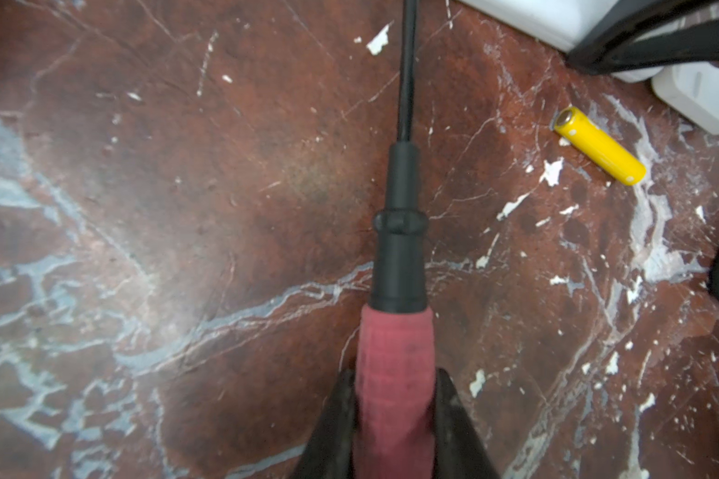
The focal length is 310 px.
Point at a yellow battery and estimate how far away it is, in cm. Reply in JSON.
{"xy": [573, 126], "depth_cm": 12.1}
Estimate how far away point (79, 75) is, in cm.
8.0
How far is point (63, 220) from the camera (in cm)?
7.8
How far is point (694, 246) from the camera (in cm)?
15.4
